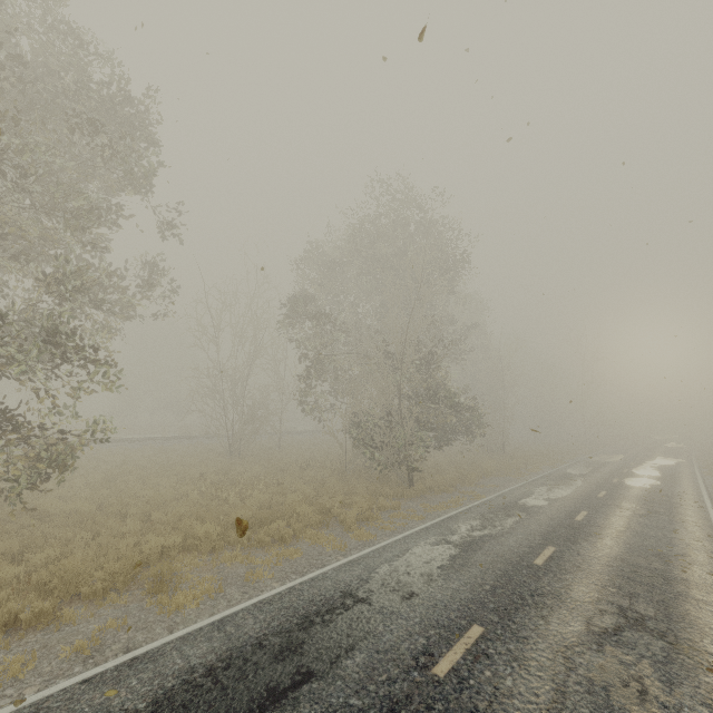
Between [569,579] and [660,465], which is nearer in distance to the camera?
[569,579]

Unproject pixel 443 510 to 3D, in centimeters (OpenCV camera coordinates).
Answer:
(342, 603, 1394)

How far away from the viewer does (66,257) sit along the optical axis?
8.16 meters

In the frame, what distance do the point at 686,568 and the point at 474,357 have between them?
25336 mm

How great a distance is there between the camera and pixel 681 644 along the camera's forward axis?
5844 mm

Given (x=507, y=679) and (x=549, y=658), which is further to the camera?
(x=549, y=658)

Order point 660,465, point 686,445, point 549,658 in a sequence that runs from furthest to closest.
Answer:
point 686,445 > point 660,465 > point 549,658

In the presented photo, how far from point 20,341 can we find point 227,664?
1276cm

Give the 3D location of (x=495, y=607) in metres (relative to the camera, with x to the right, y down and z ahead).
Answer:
(2.58, 4.68, 6.64)

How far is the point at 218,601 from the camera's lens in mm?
7090

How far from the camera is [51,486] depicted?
47.1ft

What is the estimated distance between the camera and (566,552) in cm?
945

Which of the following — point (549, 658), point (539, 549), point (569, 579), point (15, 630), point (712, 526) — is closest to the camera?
point (549, 658)

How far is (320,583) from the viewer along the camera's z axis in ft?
24.8

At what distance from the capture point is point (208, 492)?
1400 cm

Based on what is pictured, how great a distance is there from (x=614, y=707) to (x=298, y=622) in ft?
14.9

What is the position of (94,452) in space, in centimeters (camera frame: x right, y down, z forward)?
(-1874, 688, 2547)

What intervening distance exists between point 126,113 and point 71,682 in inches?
501

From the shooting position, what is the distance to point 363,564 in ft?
28.0

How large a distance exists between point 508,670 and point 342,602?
2.97 metres

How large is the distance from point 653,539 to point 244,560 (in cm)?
1189

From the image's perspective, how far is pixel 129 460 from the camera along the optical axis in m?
21.9

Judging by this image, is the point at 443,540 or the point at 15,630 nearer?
the point at 15,630
